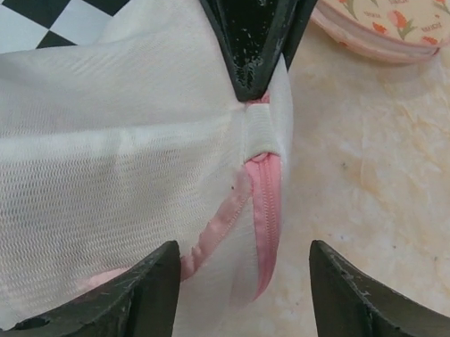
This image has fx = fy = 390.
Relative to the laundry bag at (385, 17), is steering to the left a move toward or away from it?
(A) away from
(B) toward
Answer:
(A)
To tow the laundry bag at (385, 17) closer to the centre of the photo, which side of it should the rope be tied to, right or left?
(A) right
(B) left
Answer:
(B)
